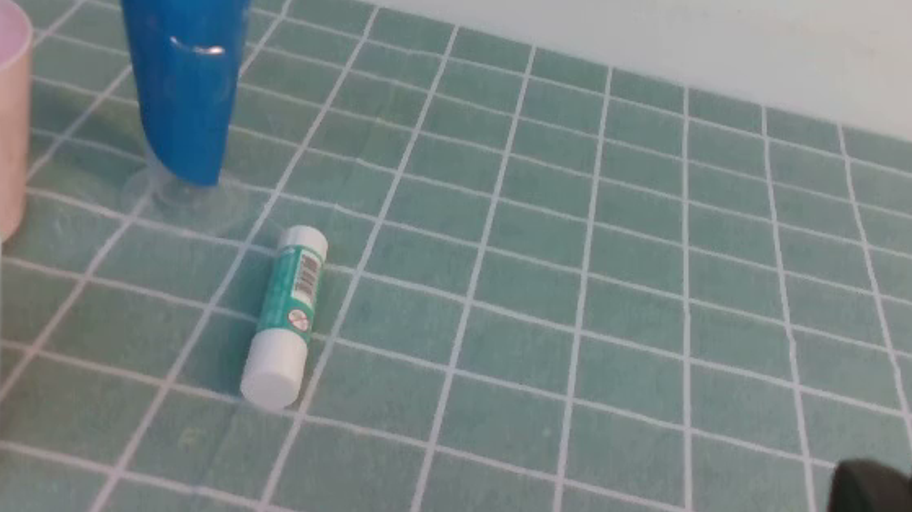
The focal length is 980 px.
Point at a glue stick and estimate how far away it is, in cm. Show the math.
Position in the image: (274, 367)
Endpoints: (261, 311), (312, 324)
Span in pixels = √((312 - 261)² + (324 - 311)²) = 53 px
Actual span ≈ 1.9 cm
Depth = focal length × actual span / span in pixels = 980 × 1.9 / 53 = 35.1 cm
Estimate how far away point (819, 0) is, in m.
0.58
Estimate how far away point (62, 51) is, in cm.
50.1
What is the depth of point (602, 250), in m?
0.47
